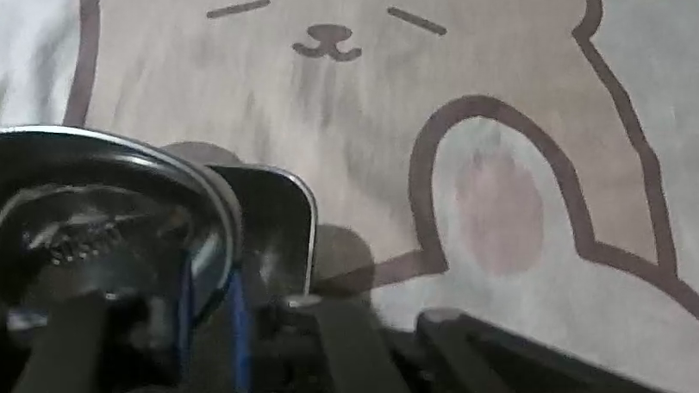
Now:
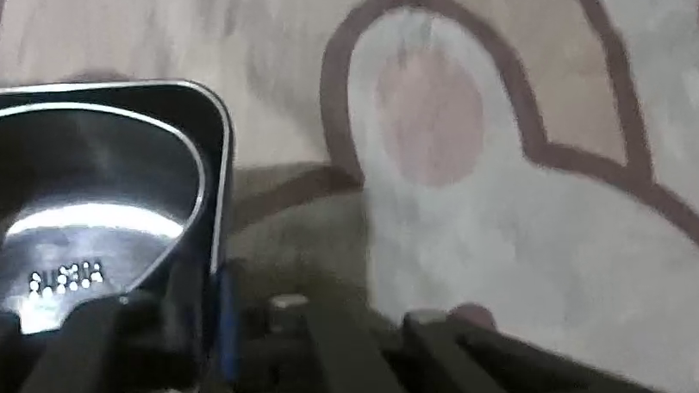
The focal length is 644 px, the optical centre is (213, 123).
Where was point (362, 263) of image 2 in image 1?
hidden
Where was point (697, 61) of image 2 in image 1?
out of view
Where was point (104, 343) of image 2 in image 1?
on the gripper
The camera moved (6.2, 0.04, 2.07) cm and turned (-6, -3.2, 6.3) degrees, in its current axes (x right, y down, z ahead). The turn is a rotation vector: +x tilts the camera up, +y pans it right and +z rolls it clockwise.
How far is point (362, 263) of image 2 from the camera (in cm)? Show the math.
Match in image 1: hidden, so can't triangulate
Depth by eye ≈ 21.9 cm
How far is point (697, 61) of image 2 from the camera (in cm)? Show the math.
Match in image 1: out of view, so can't triangulate
Depth by eye ≈ 22.4 cm
